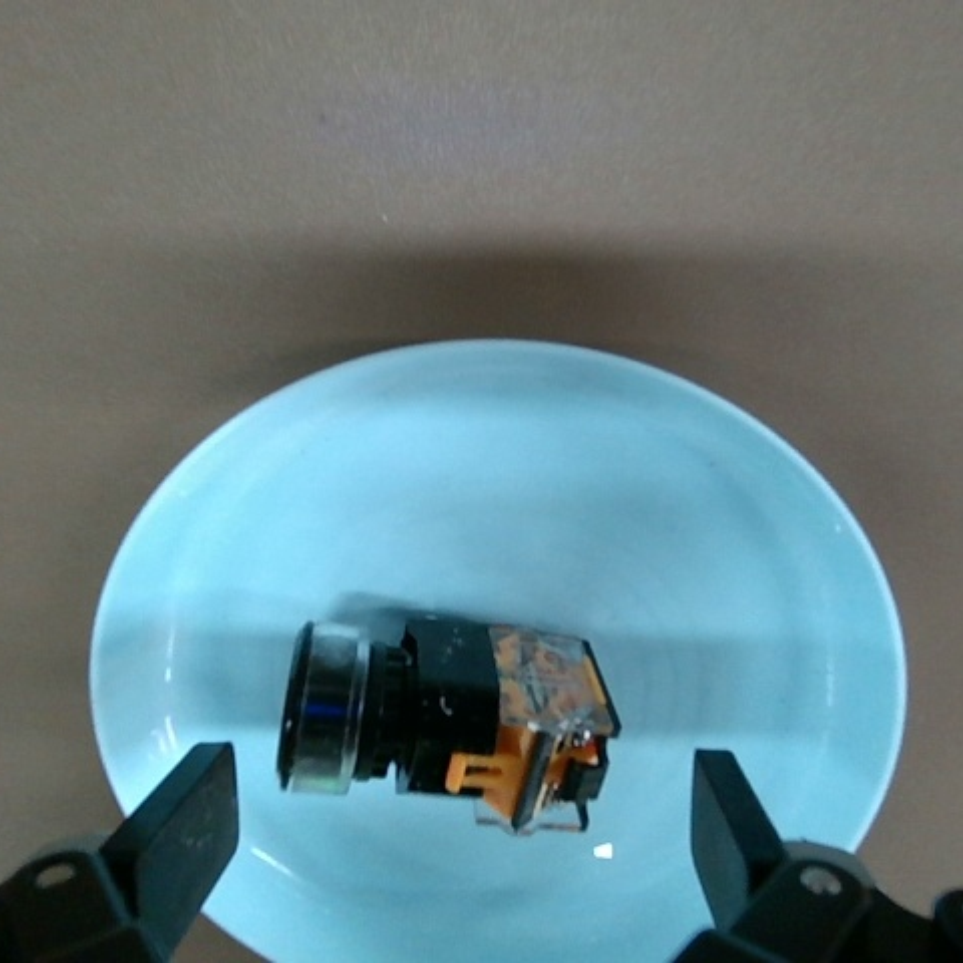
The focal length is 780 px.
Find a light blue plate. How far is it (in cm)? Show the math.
Pixel: (546, 486)
Edge pixels: (93, 652), (901, 652)
Span in the image = 901 - 93 = 808 px
Physical span ≈ 18.0 cm
Distance from the camera = focal length · physical span / span in the image = 780 · 18.0 / 808 = 17.4 cm
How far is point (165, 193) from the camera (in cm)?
15.3
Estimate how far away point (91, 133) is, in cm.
14.9
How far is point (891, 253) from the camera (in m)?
0.159
